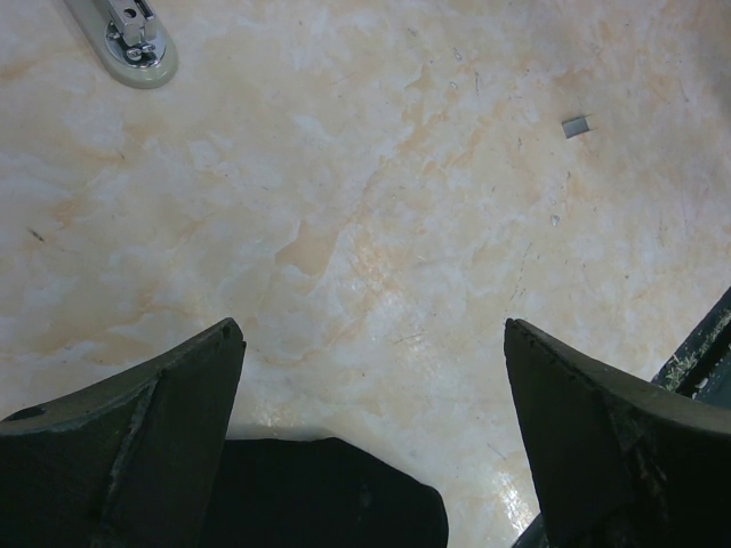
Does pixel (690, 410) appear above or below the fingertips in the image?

below

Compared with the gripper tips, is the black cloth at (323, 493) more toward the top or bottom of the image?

bottom

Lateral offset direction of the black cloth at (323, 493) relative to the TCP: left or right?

left

